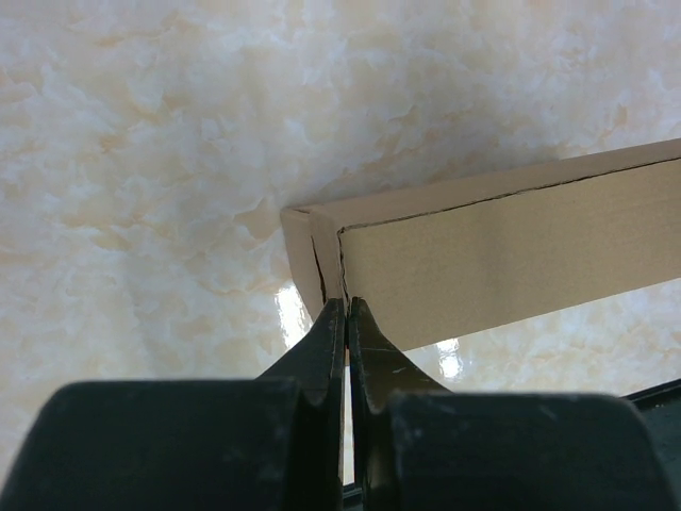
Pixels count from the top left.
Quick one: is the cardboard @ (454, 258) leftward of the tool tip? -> no
